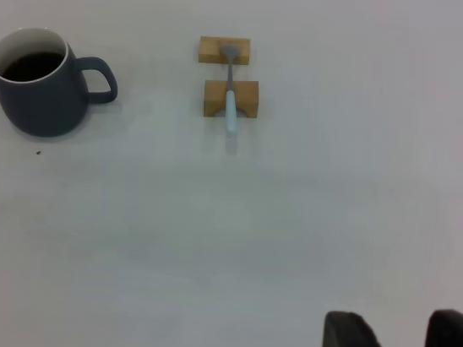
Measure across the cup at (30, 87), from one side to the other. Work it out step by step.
Physical size ~ 9.5 cm
Edge pixels: (2, 108), (75, 57)
Size in the image = sqrt((75 - 2)**2 + (108 - 57)**2) = 89 px
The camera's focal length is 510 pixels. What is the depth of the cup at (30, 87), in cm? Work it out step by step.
Depth = focal length * physical size / size in the image = 510 * 9.5 / 89 = 54.4 cm
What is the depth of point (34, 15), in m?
0.656
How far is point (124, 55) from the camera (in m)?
0.625
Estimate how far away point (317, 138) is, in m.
0.568
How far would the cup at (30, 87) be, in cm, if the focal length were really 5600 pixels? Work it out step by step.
Depth = focal length * physical size / size in the image = 5600 * 9.5 / 89 = 597.8 cm
